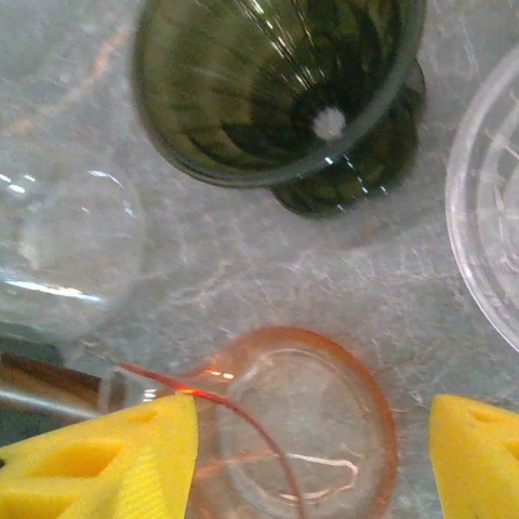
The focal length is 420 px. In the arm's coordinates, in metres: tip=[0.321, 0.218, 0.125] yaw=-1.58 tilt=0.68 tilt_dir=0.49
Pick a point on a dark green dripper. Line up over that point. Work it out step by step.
Dark green dripper: pixel (275, 87)
Where the gripper would land: (397, 360)
Gap right in the picture ≈ -0.046 m
Gap up in the picture ≈ 0.124 m
Picture right, in the arm's axes = (cos(yaw), sin(yaw)) = (cos(-1.58), sin(-1.58)) = (-0.009, -1.000)
Picture up, in the arm's axes = (-sin(yaw), cos(yaw)) = (1.000, -0.009)
Move = gap right · picture right + gap up · picture up = -0.046 · (-0.009, -1.000) + 0.124 · (1.000, -0.009) = (0.124, 0.045) m
New position = tip + move = (0.321, 0.218) + (0.124, 0.045) = (0.445, 0.263) m
Distance to move = √(0.124² + 0.045²) = 0.132 m
Lined up to begin with (within 0.02 m)? 0.132 ≥ 0.02, so no
